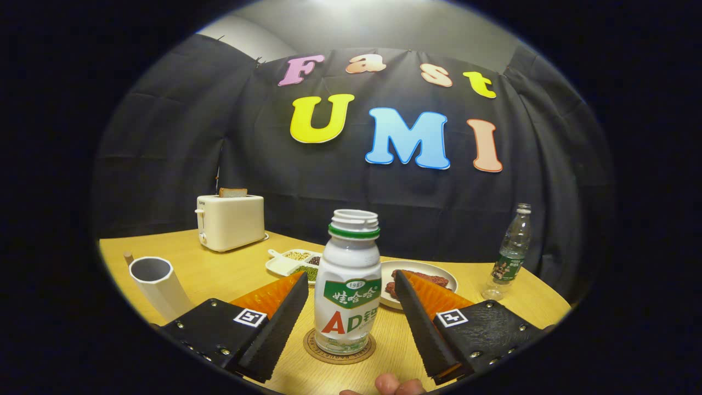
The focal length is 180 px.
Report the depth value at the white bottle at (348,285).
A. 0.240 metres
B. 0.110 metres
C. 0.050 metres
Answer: B
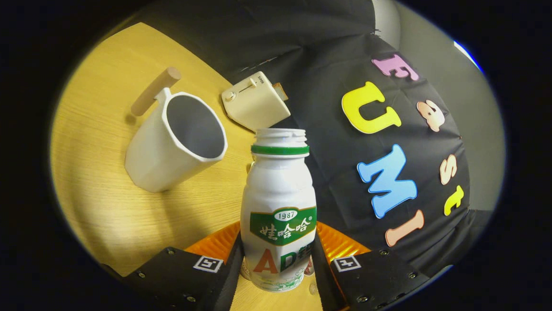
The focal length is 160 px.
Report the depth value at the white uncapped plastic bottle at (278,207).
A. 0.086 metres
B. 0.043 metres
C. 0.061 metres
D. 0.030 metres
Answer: A
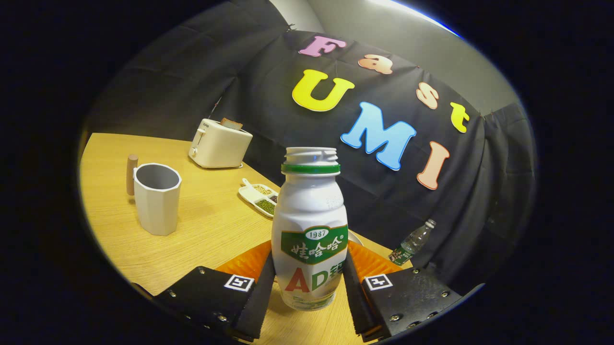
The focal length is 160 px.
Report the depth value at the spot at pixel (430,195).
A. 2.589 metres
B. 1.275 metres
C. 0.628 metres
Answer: C
